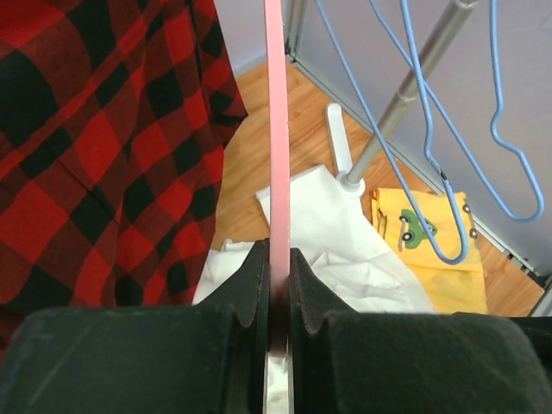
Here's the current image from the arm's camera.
I need the actual distance from the spot at pixel column 9, row 172 to the spot at pixel column 310, row 248, not the on-screen one. -> about 43.1 cm
depth check: the spot at pixel column 11, row 172 vs the spot at pixel column 387, row 39, which is farther -> the spot at pixel column 387, row 39
Tell me which of the spot at pixel column 483, row 73 and the spot at pixel column 321, row 63 is more distant from the lens. -> the spot at pixel column 321, row 63
distance from camera to the spot at pixel column 385, row 147? -> about 45.2 cm
When you look at this picture and think about how far things are from the camera, which would you say is nearer, the spot at pixel column 9, row 172 or the spot at pixel column 310, row 248? -> the spot at pixel column 9, row 172
How far do you reckon the spot at pixel column 483, row 73 is from the spot at pixel column 385, row 147? -> about 21.6 cm
Calculate the distance from the spot at pixel column 387, row 39 to the spot at pixel column 321, row 63. -> about 20.5 cm
